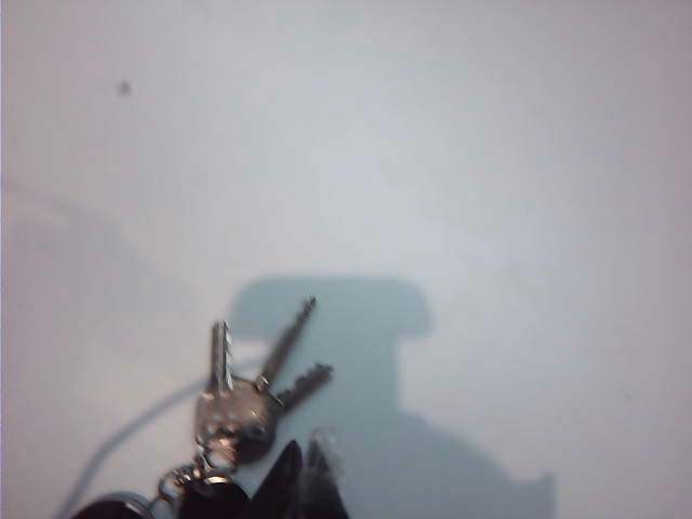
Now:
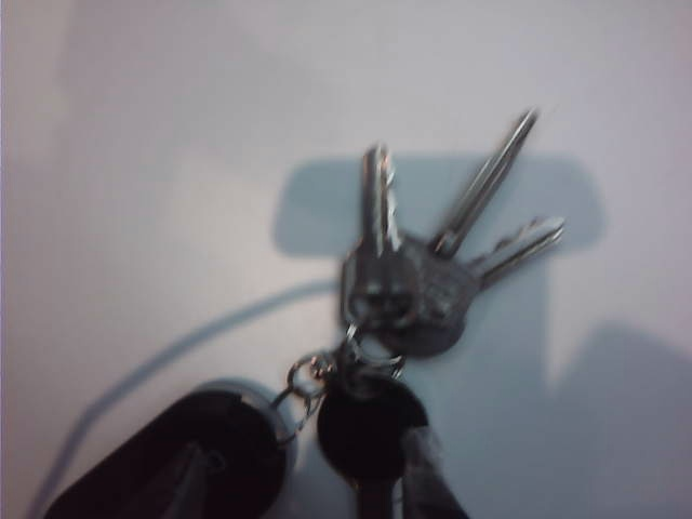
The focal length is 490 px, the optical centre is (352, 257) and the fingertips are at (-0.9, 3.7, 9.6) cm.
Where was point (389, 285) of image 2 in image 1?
[227, 415]
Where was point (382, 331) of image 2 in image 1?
[222, 448]
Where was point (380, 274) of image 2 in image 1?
[220, 408]
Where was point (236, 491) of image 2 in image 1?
out of view
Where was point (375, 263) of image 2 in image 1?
[217, 400]
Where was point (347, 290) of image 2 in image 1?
[199, 420]
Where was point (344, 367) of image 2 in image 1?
[196, 475]
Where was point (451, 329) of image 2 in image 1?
[266, 441]
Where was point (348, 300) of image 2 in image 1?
[199, 427]
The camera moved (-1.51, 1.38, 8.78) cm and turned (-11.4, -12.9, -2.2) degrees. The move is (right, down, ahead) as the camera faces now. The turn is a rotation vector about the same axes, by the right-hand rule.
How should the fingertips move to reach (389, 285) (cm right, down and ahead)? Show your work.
Match in image 1: (227, 415)
Lens distortion: small
With the camera's turn undone = (227, 415) rotated by (11.4, 12.9, 2.2) degrees = (339, 307)
Parallax in x = 339 − 389 = -50 px
Pixels from centre = 339 − 352 = -13 px
Depth = (focal length × move right − pixels from centre × move ahead) ÷ parallax = (490 × (-1.51) − (-13) × 8.78) ÷ (-50) = (-739.9 − (-114.14)) ÷ (-50) = -625.76 ÷ (-50) = 12.5 cm
Right of the camera = (x − centre x) × depth ÷ focal length = (389 − 352) × 12.5 ÷ 490 = 0.9 cm
Down from the camera = (y − centre y) × depth ÷ focal length = (285 − 257) × 12.5 ÷ 490 = 0.7 cm
Offset = (right, down, depth) − fingertips = (0.9, 0.7, 12.5) − (-0.9, 3.7, 9.6) = (1.8, -3.0, 2.9) cm
Between the fingers? no
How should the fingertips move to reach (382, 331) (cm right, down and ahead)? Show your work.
Match in image 1: (222, 448)
Lens distortion: small
With the camera's turn undone = (222, 448) rotated by (11.4, 12.9, 2.2) degrees = (334, 335)
Parallax in x = 334 − 382 = -48 px
Pixels from centre = 334 − 352 = -18 px
Depth = (focal length × move right − pixels from centre × move ahead) ÷ parallax = (490 × (-1.51) − (-18) × 8.78) ÷ (-48) = (-739.9 − (-158.04)) ÷ (-48) = -581.86 ÷ (-48) = 12.1 cm
Right of the camera = (x − centre x) × depth ÷ focal length = (382 − 352) × 12.1 ÷ 490 = 0.7 cm
Down from the camera = (y − centre y) × depth ÷ focal length = (331 − 257) × 12.1 ÷ 490 = 1.8 cm
Offset = (right, down, depth) − fingertips = (0.7, 1.8, 12.1) − (-0.9, 3.7, 9.6) = (1.6, -1.9, 2.5) cm
Between the fingers? no
